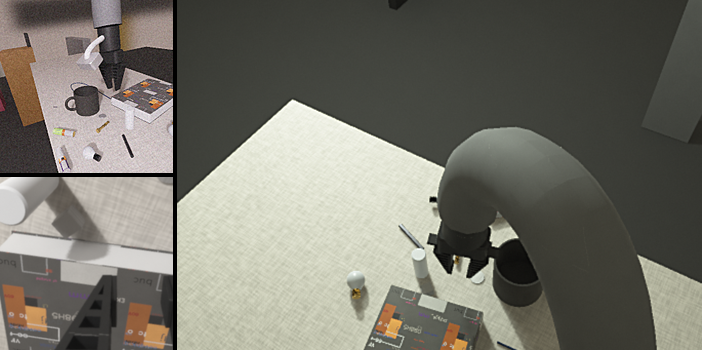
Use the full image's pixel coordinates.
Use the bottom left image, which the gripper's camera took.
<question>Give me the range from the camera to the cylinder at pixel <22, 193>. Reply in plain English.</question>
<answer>Along the camera's viewing axis, the cylinder at pixel <22, 193> is 5.6 inches out.</answer>
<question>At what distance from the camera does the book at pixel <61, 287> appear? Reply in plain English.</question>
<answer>Looking through the camera, the book at pixel <61, 287> is about 8.4 inches away.</answer>
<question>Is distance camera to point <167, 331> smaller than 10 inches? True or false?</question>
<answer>true</answer>
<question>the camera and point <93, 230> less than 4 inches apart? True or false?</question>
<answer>false</answer>
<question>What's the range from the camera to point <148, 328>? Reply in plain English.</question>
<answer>Point <148, 328> is at a depth of 8.7 inches.</answer>
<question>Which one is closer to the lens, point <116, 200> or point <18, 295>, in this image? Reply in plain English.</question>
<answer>In the depth comparison of point <116, 200> and point <18, 295>, the closer one is point <116, 200>.</answer>
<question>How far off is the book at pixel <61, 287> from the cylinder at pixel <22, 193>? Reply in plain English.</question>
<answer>The 3D distance between the cylinder at pixel <22, 193> and the book at pixel <61, 287> comes to 3.6 inches.</answer>
